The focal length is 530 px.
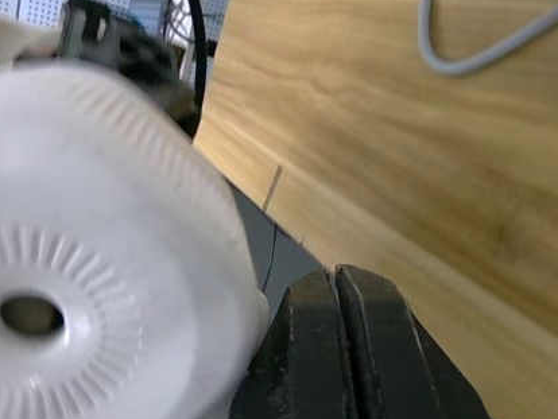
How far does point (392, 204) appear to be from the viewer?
1.122ft

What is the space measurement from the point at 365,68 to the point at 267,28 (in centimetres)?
19.2

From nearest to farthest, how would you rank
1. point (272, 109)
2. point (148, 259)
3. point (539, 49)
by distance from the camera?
1. point (148, 259)
2. point (539, 49)
3. point (272, 109)

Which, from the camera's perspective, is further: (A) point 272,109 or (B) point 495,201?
(A) point 272,109

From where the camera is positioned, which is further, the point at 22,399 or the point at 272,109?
the point at 272,109

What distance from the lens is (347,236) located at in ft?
1.228

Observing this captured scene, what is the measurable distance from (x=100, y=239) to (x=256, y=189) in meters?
0.436

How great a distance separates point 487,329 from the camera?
26.4cm

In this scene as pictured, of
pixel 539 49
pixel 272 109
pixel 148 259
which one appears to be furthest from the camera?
pixel 272 109

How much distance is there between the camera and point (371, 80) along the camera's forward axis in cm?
38.1

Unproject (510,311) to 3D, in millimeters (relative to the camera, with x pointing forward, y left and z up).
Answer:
(255, -115, -51)

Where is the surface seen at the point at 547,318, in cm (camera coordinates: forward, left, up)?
(23.8, -12.5, -5.1)

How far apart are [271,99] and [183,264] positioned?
460 millimetres

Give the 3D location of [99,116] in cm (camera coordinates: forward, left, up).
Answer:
(6.3, 2.1, 1.1)

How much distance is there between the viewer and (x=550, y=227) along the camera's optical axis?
245 millimetres

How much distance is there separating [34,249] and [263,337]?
0.032m

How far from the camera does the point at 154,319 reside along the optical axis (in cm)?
6.7

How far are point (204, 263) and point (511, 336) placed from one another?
231 mm

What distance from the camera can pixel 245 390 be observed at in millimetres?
70

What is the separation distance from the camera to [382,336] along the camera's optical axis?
0.068 m

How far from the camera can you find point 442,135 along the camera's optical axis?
12.32 inches

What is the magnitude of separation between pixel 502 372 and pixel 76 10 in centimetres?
24.1

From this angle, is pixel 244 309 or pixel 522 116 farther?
pixel 522 116
